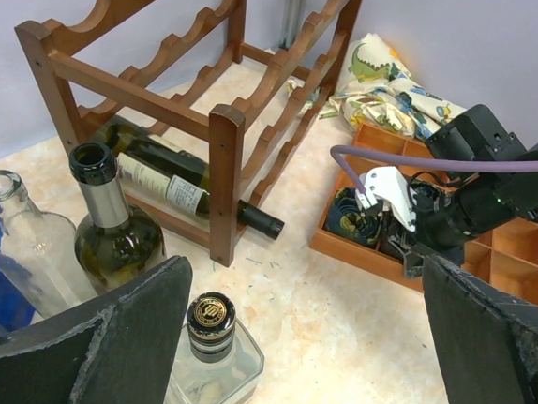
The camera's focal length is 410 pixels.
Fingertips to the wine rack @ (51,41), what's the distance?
Distance is 379 mm.
